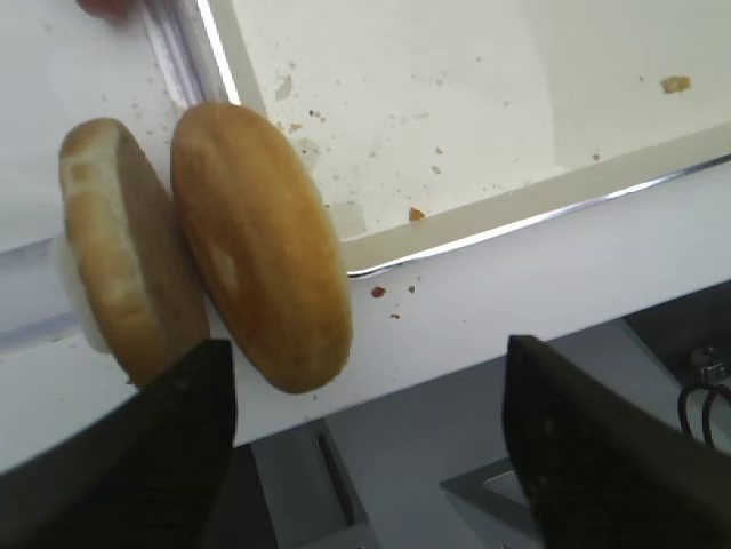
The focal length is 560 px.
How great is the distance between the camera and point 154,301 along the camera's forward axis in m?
0.14

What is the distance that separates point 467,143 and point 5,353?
200 mm

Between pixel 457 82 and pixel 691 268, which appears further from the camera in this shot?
pixel 691 268

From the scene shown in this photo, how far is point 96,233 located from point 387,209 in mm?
125

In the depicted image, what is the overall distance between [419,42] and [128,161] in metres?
0.12

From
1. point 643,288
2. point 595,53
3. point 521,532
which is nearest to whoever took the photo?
point 595,53

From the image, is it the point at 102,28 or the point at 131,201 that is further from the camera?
the point at 102,28

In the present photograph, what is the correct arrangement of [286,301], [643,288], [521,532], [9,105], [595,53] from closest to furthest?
[286,301], [9,105], [595,53], [643,288], [521,532]

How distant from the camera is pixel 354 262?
215 mm

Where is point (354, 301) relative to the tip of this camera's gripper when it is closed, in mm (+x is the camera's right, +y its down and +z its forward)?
(-6, -5, 116)

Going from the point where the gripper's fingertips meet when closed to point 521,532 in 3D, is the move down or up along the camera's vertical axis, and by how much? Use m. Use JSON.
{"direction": "down", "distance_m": 0.160}

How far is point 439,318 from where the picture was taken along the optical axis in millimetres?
245

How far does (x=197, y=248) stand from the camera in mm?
186

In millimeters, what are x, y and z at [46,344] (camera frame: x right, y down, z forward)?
(-124, 37, 219)

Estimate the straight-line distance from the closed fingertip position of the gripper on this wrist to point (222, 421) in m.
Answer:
0.03

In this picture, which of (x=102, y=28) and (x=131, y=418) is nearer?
(x=131, y=418)

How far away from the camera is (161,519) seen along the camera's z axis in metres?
0.08

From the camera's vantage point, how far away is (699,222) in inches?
10.20

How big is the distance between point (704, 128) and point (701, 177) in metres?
0.02

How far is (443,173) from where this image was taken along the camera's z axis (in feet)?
0.77

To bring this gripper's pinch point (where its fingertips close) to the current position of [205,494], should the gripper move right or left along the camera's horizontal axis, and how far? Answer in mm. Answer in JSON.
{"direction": "left", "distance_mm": 30}

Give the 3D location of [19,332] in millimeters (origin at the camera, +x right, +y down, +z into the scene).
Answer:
(-133, 32, 217)

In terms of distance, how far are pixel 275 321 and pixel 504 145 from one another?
0.444 feet

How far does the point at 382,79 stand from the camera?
0.22 metres

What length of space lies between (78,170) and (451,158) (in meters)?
0.14

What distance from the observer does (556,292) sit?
0.829 ft

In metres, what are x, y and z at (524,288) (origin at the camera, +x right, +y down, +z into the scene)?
(0.070, 0.018, 0.250)
